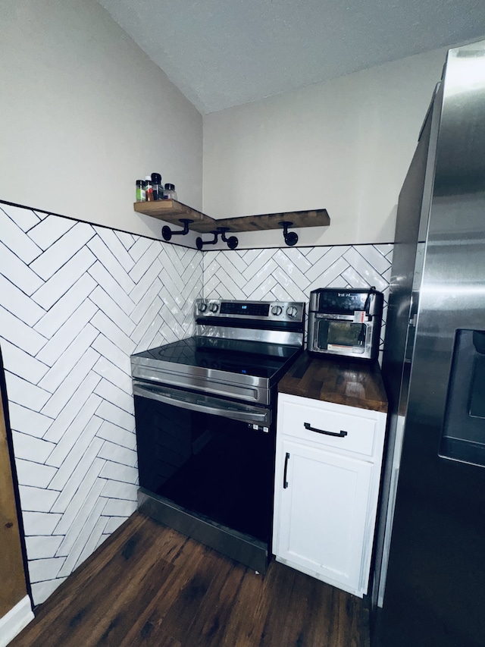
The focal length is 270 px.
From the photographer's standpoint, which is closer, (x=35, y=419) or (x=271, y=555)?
(x=35, y=419)

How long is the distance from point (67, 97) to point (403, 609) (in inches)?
85.8

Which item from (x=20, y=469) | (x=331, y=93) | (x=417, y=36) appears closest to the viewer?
(x=20, y=469)

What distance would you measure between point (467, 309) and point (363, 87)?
1.55 meters

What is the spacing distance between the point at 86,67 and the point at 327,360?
1.76 m

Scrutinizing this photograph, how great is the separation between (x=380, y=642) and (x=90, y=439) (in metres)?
1.34

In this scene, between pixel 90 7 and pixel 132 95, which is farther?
pixel 132 95

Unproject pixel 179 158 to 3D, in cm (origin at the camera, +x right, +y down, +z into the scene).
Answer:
(-41, -106, 173)

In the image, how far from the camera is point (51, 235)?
41.1 inches

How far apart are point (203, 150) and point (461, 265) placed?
75.2 inches

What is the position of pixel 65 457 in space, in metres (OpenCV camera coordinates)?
(-0.77, 0.58, 1.16)

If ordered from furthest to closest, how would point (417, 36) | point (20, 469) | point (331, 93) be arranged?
point (331, 93) > point (417, 36) > point (20, 469)

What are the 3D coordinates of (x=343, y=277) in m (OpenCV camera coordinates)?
(0.63, -0.28, 1.66)

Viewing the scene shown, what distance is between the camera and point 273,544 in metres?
1.27

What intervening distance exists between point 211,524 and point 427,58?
2.62 metres

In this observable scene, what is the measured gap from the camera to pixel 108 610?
3.66 ft

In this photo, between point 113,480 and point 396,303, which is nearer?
point 396,303

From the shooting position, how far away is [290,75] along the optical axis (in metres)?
1.55

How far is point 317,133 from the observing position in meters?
1.64

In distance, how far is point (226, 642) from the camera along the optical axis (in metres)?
1.02

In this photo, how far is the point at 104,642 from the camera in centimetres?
101

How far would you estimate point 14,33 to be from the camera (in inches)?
35.3

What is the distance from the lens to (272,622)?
1.08 meters
